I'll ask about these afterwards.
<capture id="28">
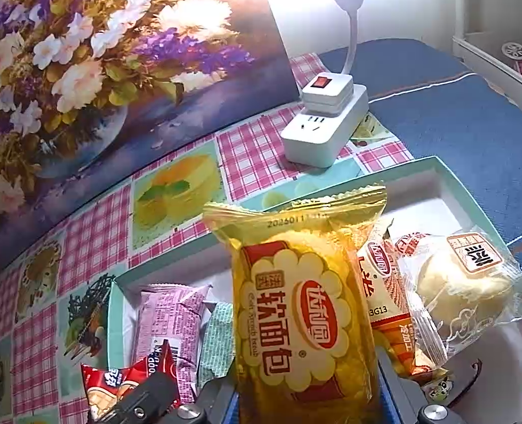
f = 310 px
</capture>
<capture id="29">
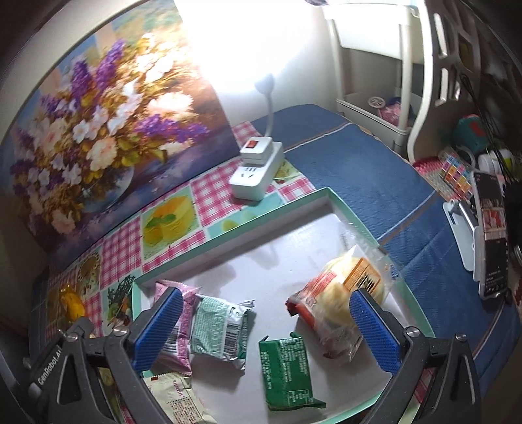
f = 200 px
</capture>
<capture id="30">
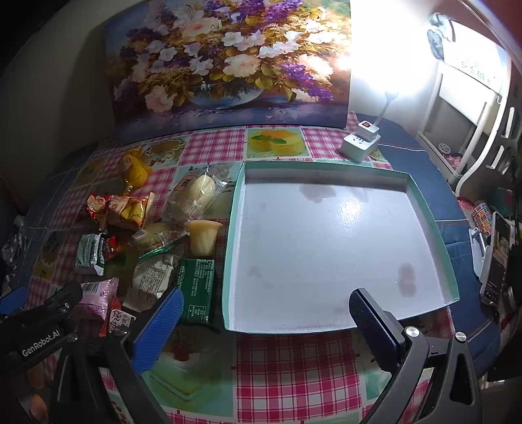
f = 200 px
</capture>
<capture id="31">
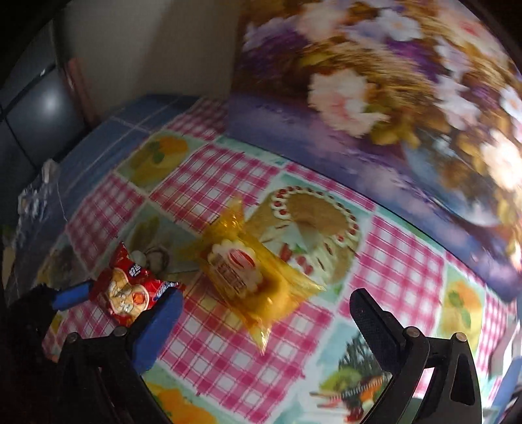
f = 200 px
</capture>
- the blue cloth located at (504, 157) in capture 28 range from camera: 0.233 meters
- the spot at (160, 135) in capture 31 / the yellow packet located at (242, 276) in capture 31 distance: 0.311 meters
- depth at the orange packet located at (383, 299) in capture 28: 0.125 meters
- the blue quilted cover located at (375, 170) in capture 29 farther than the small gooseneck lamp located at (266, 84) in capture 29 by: 0.048 meters
